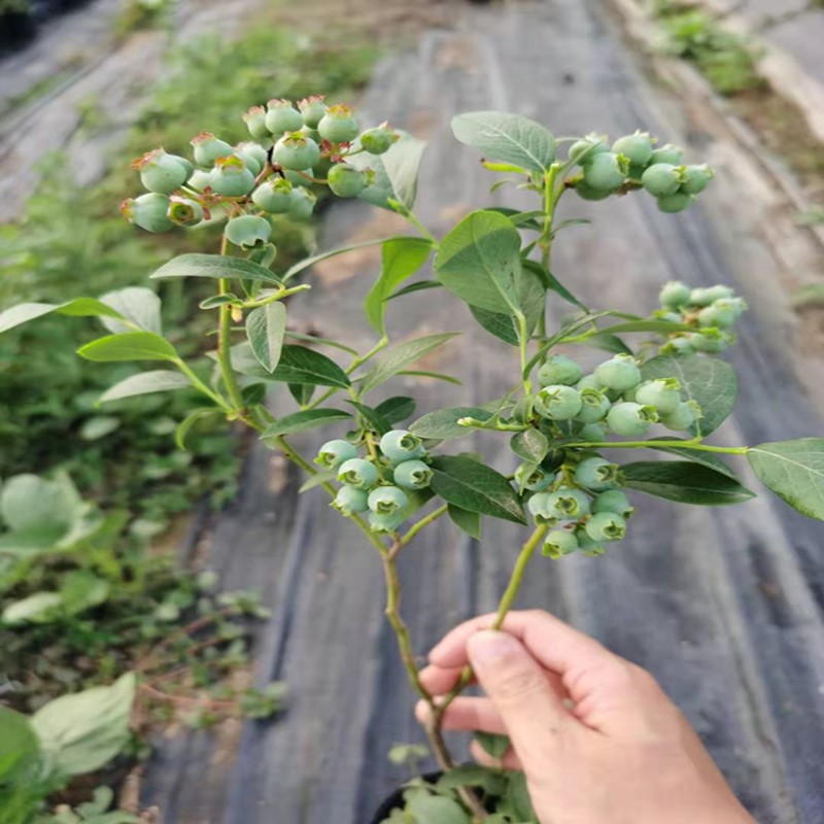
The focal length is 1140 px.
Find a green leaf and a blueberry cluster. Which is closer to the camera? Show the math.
Green leaf: pixel (214, 268), depth ≈ 42.0 cm
Blueberry cluster: pixel (637, 170), depth ≈ 46.9 cm
Comparison: 42.0 < 46.9
Closer: green leaf
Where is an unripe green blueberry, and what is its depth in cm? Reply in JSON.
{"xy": [148, 211], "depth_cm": 42.1}
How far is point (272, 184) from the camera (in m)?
0.42
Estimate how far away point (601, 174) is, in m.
0.45
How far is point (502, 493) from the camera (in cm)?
45.8
